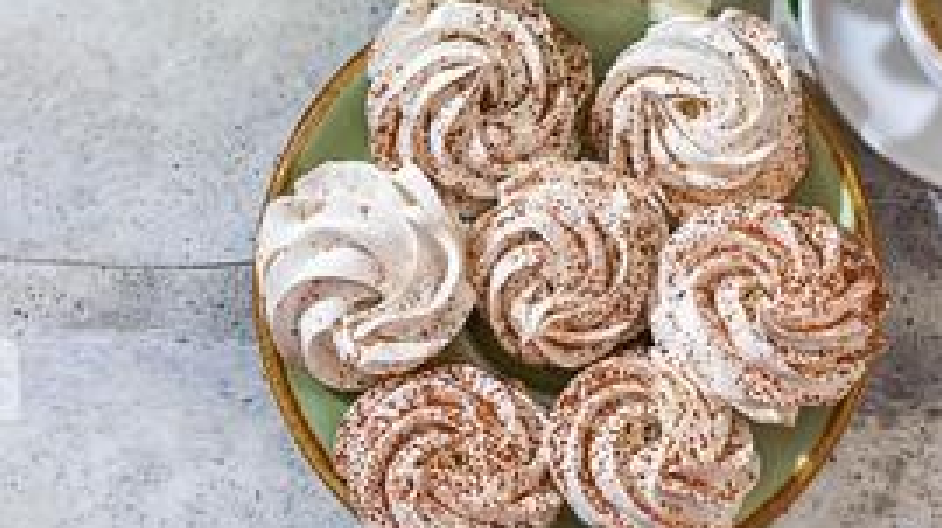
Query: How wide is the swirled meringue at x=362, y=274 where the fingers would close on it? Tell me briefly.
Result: Probably around 6.1 cm.
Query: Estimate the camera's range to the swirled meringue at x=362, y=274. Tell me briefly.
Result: Its depth is about 99.0 cm.
